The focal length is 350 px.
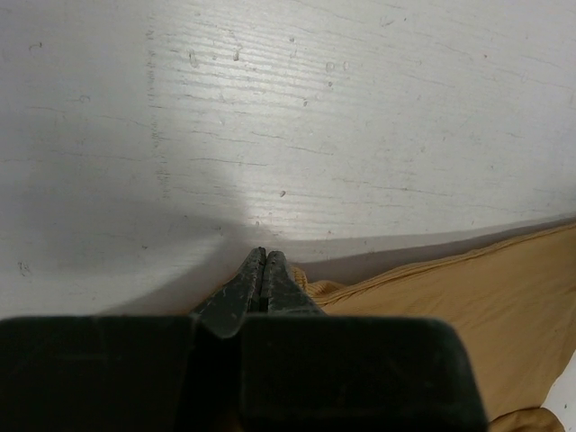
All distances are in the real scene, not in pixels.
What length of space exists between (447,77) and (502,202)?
99 mm

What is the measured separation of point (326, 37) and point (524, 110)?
0.135 m

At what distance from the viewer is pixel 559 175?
237mm

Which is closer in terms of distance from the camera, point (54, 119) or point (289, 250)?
point (54, 119)

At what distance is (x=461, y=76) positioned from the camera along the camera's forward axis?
0.179m

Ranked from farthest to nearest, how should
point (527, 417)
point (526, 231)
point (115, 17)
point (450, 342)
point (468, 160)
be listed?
point (527, 417) > point (526, 231) > point (468, 160) > point (115, 17) > point (450, 342)

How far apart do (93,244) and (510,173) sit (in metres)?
0.238

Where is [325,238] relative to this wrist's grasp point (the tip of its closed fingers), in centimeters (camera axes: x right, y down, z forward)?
(2.9, -0.7, 3.9)

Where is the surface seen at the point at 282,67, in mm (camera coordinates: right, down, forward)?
(0, -63, 147)

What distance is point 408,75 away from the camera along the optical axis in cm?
16.9

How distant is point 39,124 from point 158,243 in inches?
2.50

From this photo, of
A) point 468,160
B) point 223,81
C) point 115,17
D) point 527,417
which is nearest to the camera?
point 115,17

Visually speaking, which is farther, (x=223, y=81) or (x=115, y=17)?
(x=223, y=81)

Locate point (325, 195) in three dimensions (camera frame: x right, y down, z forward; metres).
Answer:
(0.022, -0.012, 0.178)

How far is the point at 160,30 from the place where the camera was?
0.127 m

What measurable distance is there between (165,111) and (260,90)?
4.0 centimetres

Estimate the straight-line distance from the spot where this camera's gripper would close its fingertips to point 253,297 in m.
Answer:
0.056

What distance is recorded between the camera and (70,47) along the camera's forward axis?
120 millimetres

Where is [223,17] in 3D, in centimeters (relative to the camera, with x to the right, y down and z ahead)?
(-2.2, -7.6, 13.2)

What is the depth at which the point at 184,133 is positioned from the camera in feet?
0.471

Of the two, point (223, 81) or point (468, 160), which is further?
point (468, 160)

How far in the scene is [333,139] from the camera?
168 millimetres

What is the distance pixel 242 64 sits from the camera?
141 millimetres

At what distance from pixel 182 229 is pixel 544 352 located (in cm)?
36.2

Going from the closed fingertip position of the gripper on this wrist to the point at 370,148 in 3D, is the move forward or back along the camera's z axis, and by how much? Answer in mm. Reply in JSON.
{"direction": "forward", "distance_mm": 27}

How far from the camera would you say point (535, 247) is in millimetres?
257

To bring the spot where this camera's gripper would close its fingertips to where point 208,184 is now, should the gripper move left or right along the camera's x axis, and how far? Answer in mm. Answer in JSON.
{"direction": "left", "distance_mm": 27}
